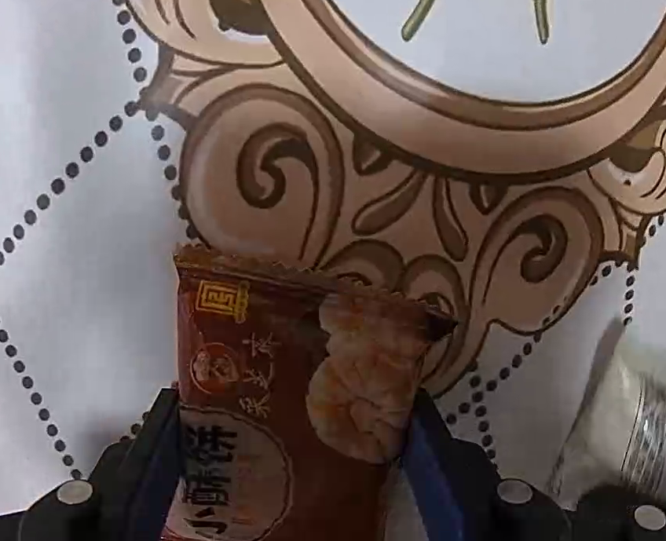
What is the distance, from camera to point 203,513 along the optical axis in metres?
0.10

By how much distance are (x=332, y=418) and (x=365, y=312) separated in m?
0.02

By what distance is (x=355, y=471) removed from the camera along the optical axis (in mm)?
105

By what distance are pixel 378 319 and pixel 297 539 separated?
59 millimetres

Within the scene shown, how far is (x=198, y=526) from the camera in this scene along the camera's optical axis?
10.4cm

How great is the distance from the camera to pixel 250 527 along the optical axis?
0.11 meters

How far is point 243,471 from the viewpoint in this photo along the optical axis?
0.10m

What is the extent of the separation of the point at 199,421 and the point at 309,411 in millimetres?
24

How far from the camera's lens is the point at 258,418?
100 mm

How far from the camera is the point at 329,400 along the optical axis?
4.01 inches

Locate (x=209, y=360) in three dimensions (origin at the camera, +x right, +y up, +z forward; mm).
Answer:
(-25, -18, 97)

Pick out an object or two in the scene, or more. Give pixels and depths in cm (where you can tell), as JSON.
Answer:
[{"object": "brown biscuit packet", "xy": [295, 414], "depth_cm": 10.1}, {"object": "ornate tan oval motif", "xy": [444, 116]}]

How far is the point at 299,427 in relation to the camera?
4.01 inches

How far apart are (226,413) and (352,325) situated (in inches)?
1.29

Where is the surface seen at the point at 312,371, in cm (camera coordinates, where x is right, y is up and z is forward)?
(-0.4, -2.1, 10.1)
